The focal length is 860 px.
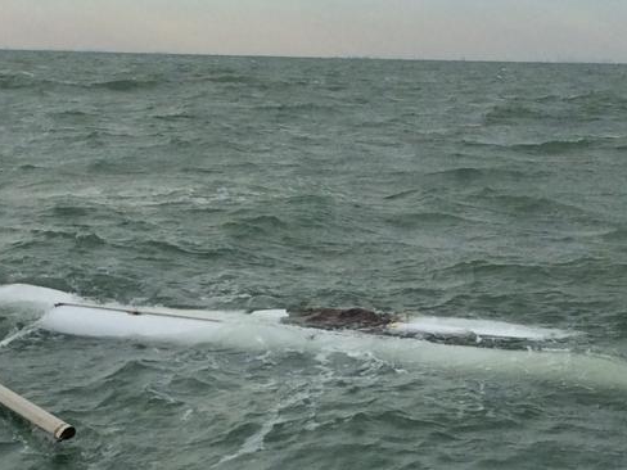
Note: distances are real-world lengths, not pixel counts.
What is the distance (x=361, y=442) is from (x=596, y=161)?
81.1 ft

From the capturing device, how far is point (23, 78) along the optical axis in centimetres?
6658

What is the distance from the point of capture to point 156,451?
9.76m

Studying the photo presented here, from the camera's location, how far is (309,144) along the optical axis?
118 feet

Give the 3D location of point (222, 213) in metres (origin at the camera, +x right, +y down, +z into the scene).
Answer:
(-2.36, -0.55, 22.44)

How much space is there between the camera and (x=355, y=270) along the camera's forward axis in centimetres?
1760

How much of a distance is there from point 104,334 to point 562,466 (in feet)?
23.9

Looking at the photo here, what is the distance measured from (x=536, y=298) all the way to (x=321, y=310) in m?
4.24

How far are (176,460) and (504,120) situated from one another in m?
40.8

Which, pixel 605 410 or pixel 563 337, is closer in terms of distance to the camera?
pixel 605 410

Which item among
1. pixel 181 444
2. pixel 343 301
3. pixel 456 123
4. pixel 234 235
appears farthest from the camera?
pixel 456 123

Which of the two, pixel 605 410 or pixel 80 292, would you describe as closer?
pixel 605 410

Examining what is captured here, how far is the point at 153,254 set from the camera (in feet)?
61.0

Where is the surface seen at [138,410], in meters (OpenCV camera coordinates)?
(-2.23, 2.23, 10.93)

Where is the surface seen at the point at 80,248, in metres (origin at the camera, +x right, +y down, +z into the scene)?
(-5.09, 0.29, 18.74)

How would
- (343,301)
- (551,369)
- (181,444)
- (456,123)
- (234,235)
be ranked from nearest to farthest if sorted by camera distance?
(181,444) < (551,369) < (343,301) < (234,235) < (456,123)

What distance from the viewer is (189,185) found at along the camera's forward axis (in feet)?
87.1

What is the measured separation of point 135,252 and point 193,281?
2.63 meters

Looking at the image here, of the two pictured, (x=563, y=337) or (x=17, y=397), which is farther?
(x=563, y=337)

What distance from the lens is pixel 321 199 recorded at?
79.0 ft

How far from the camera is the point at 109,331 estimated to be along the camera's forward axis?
13555mm

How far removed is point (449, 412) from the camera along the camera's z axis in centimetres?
1078

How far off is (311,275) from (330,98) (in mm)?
42470
